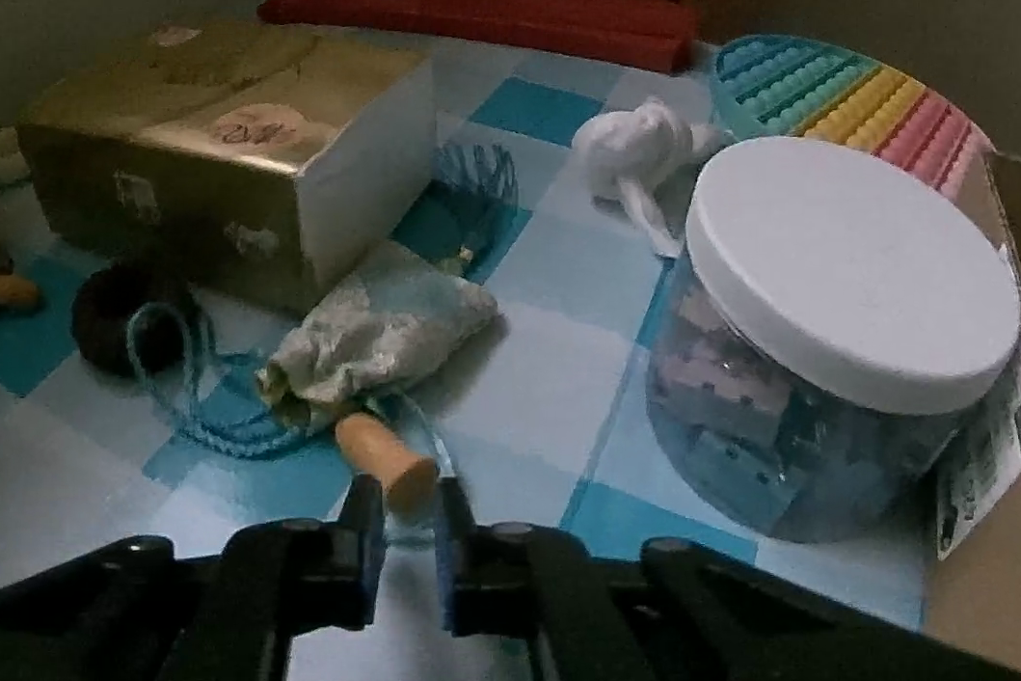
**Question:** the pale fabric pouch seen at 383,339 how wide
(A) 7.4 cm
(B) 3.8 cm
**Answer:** (B) 3.8 cm

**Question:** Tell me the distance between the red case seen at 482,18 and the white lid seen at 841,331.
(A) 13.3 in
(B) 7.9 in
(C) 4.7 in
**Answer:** (A) 13.3 in

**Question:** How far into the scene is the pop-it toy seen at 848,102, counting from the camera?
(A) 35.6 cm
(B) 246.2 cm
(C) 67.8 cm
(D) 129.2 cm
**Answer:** (A) 35.6 cm

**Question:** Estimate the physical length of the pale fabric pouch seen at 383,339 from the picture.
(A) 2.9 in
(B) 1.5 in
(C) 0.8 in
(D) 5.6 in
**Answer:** (A) 2.9 in

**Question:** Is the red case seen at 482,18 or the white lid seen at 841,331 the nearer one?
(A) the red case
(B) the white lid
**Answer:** (B) the white lid

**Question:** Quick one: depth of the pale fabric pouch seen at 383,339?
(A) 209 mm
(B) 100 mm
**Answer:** (A) 209 mm

